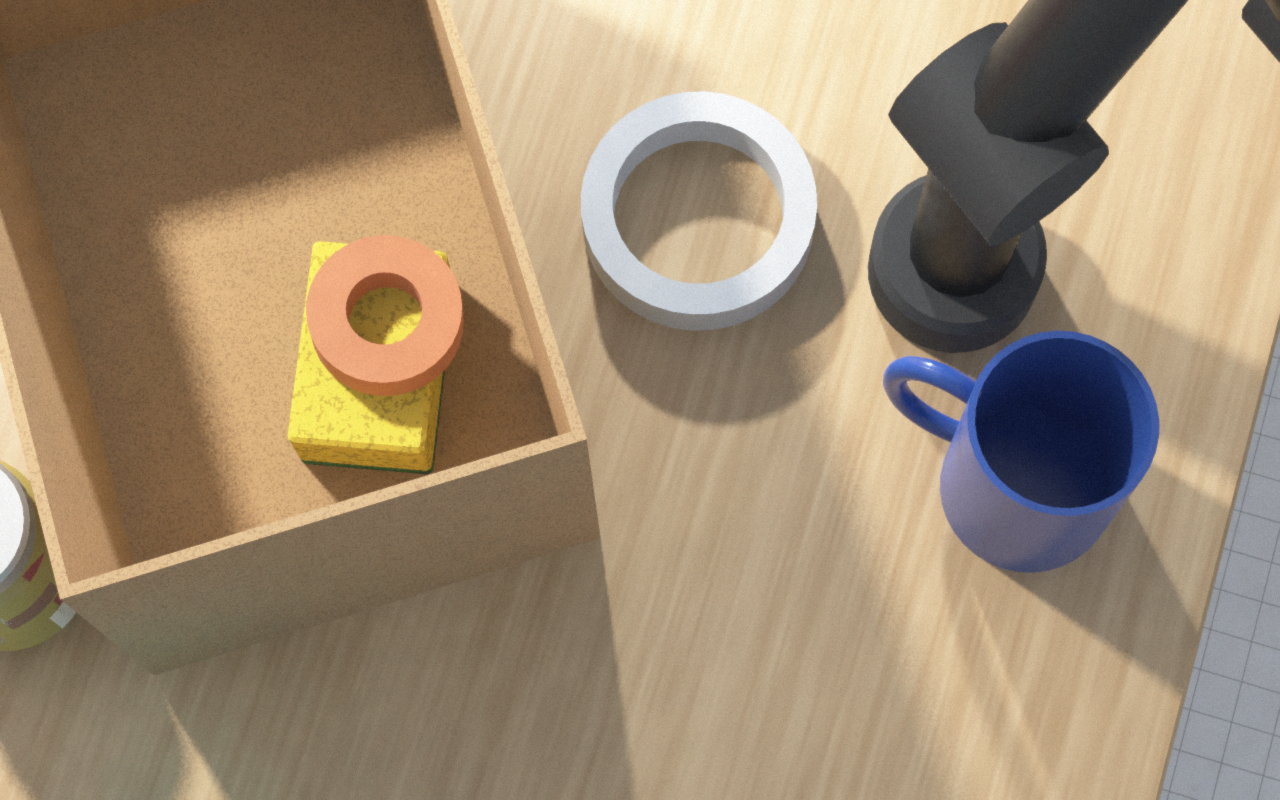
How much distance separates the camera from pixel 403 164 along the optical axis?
1.139 m

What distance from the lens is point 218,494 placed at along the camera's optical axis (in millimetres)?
1099

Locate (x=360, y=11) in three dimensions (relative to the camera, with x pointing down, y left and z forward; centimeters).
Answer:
(-17.8, 12.8, 115.9)

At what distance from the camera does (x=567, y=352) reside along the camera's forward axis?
1.117 meters

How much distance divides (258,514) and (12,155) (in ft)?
0.620

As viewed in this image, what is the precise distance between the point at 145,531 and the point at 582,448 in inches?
9.83

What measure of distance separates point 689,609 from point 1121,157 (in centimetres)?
28.4

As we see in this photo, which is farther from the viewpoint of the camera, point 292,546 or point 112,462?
point 112,462

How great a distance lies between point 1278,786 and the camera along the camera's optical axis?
6.294 ft

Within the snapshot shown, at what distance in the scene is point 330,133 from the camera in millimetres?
1143

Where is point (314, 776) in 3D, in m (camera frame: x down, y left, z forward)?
(0.159, 0.138, 1.068)

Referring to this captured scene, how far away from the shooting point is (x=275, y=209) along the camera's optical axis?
3.720 ft

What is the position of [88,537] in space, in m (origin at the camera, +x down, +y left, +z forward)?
(0.054, 0.217, 0.992)

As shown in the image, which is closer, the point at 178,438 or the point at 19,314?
the point at 19,314

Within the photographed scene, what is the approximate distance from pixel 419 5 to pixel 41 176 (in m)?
0.188

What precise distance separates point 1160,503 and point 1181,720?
883 mm

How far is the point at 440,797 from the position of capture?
1065mm

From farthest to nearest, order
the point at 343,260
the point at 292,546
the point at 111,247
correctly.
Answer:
the point at 111,247
the point at 343,260
the point at 292,546

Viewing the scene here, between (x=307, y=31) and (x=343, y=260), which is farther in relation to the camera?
(x=307, y=31)

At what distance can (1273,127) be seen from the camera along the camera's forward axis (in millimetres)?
1140

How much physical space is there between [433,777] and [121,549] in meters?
0.163

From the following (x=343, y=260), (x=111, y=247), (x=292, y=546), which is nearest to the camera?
(x=292, y=546)

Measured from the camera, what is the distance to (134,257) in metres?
1.129
